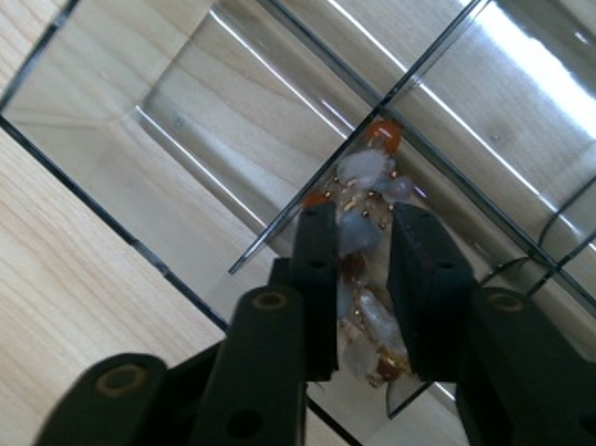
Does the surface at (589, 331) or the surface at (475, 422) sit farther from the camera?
surface at (589, 331)
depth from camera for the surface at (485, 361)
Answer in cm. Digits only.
6.0
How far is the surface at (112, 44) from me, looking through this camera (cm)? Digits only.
13.5
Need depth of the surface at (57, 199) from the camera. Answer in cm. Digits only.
14.7
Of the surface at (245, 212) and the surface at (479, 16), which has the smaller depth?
surface at (479, 16)
